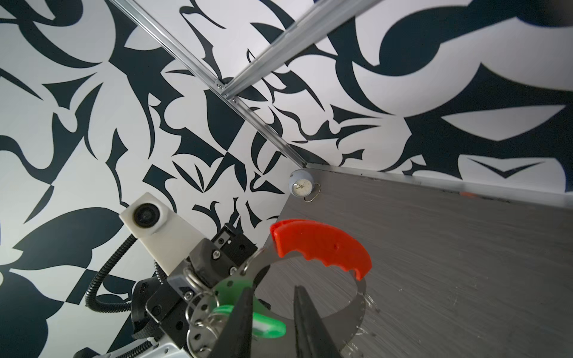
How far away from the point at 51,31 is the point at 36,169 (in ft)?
1.040

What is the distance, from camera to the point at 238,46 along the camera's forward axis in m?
0.453

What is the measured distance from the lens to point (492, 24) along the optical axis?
0.209 metres

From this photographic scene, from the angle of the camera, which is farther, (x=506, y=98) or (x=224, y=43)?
(x=224, y=43)

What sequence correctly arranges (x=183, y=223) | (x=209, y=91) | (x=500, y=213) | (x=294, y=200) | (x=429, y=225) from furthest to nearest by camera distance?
(x=294, y=200)
(x=209, y=91)
(x=429, y=225)
(x=500, y=213)
(x=183, y=223)

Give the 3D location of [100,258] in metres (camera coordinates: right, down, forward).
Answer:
(-0.507, 0.210, 0.587)

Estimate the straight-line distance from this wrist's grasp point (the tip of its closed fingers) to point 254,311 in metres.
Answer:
0.052

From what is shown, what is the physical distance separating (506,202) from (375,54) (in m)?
0.336

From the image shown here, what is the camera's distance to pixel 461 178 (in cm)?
42.4

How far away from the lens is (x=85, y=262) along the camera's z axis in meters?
0.571

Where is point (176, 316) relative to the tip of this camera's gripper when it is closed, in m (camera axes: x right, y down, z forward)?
(-0.083, 0.059, 0.080)

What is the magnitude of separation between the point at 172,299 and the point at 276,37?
0.411 m

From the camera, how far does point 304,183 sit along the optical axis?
673mm

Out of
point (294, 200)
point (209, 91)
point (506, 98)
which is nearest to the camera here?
point (506, 98)

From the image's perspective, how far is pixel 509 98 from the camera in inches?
10.12

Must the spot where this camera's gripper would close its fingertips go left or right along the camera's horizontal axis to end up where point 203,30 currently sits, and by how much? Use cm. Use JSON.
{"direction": "left", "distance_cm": 16.2}

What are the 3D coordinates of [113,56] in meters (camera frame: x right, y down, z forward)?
(-0.432, -0.318, 0.542)

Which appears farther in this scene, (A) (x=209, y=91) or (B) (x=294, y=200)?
(B) (x=294, y=200)

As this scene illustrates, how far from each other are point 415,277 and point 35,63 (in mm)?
951

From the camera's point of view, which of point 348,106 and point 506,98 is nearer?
point 506,98

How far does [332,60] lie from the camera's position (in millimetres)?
354

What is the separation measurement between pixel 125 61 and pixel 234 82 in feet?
1.023

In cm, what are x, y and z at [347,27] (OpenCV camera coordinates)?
(10.7, -21.0, 29.1)

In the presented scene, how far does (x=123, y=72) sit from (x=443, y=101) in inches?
29.29

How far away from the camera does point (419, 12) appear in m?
0.233

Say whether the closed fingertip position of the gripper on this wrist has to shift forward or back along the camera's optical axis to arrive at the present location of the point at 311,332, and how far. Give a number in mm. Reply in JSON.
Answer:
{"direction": "back", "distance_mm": 29}

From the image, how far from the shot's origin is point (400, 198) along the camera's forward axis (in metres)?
0.486
